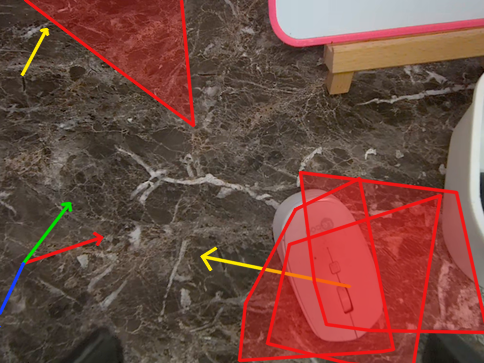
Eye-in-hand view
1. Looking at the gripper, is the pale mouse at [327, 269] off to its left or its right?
Right.
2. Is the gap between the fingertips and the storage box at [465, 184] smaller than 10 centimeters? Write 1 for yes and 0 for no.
0
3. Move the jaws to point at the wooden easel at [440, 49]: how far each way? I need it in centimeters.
13.2 centimeters right, 4.7 centimeters up.
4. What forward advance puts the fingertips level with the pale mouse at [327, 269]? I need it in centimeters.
About 9.5 centimeters.
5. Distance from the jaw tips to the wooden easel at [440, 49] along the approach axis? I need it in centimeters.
About 20.2 centimeters.
